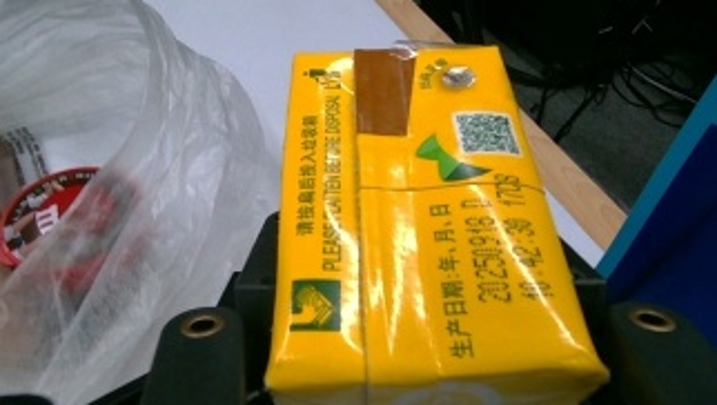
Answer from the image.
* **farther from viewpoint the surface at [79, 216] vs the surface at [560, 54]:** the surface at [560, 54]
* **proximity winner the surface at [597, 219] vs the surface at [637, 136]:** the surface at [597, 219]
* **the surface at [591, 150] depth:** 143.4 centimeters
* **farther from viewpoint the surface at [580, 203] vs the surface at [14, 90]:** the surface at [580, 203]
